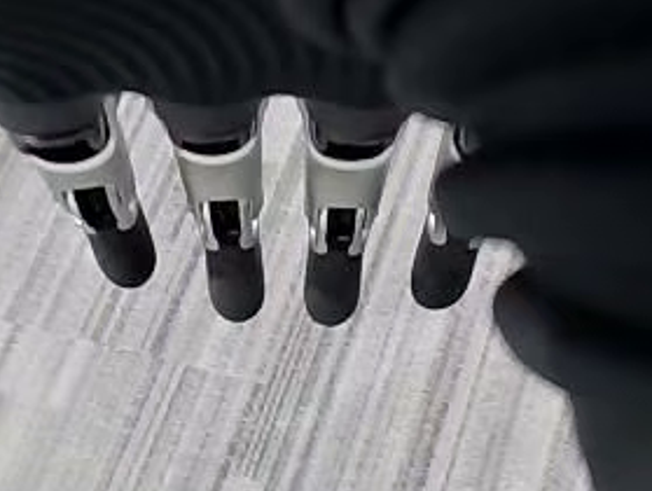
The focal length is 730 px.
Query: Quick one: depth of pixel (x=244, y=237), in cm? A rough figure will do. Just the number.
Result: 17
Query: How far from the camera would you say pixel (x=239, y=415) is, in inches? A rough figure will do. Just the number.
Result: 23
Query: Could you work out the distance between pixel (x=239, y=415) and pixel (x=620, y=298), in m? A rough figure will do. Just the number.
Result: 0.54
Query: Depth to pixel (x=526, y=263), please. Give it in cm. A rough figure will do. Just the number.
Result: 7
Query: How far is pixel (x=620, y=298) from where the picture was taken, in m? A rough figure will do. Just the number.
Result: 0.06
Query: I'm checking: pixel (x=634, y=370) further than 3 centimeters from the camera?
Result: yes
